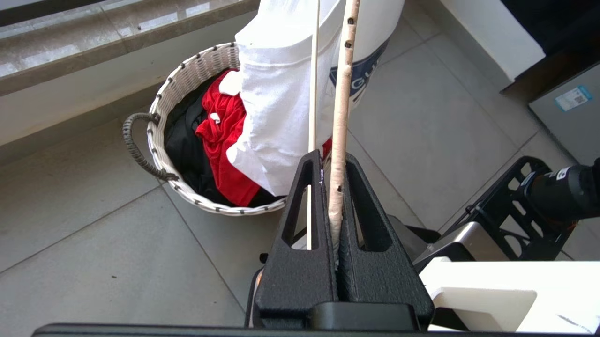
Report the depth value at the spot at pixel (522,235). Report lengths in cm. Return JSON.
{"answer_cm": 52.1}

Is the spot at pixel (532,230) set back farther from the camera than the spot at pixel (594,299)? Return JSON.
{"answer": true}

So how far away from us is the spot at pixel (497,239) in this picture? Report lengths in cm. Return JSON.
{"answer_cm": 49.0}

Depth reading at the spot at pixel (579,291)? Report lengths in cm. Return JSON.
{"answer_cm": 24.0}

